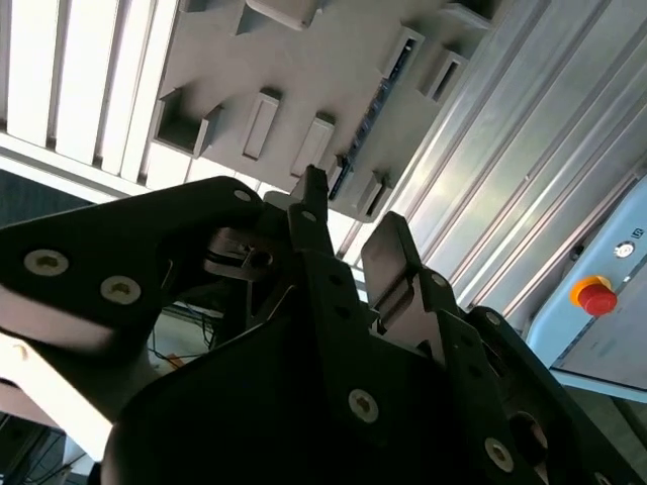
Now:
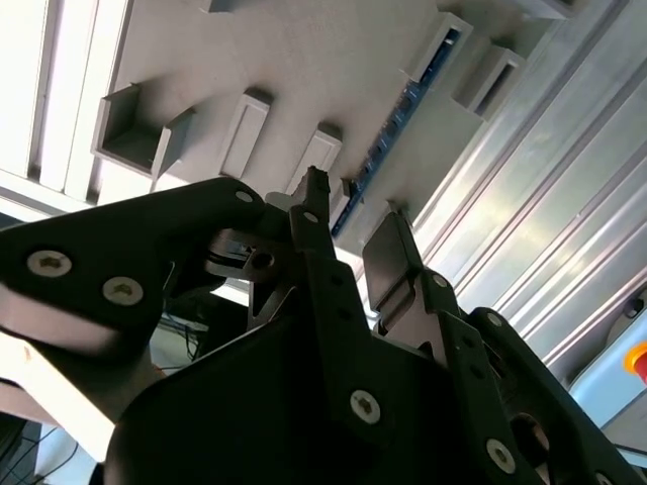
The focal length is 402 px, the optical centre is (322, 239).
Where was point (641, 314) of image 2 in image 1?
[580, 257]
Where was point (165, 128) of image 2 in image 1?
[203, 120]
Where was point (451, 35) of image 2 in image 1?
[409, 43]
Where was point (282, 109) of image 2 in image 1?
[288, 103]
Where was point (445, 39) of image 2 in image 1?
[405, 47]
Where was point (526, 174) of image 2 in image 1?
[480, 146]
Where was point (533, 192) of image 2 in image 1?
[487, 161]
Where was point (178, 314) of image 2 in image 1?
[194, 303]
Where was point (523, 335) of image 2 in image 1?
[492, 283]
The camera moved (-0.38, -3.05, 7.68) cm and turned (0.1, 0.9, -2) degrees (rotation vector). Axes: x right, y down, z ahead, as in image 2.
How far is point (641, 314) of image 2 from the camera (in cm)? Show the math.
Match in image 1: (580, 257)
Lens distortion: small
Without the rotation = (580, 257) rotated by (-0.1, -0.9, 2) degrees = (570, 266)
Disparity in x = 570 - 641 = -71 px
Pixels from centre = 570 - 322 = 248 px
Depth = (focal length · move right - pixels from centre · move ahead) / disparity = (402 · (-0.38) - 248 · 7.68) / (-71) = (-152.76 - 1904.64) / (-71) = -2057.4 / (-71) = 29.0 cm
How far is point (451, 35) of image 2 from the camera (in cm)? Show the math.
Match in image 1: (409, 43)
Lens distortion: small
Without the rotation = (409, 43) rotated by (-0.1, -0.9, 2) degrees = (409, 48)
Disparity in x = 409 - 451 = -42 px
Pixels from centre = 409 - 322 = 87 px
Depth = (focal length · move right - pixels from centre · move ahead) / disparity = (402 · (-0.38) - 87 · 7.68) / (-42) = (-152.76 - 668.16) / (-42) = -820.92 / (-42) = 19.5 cm
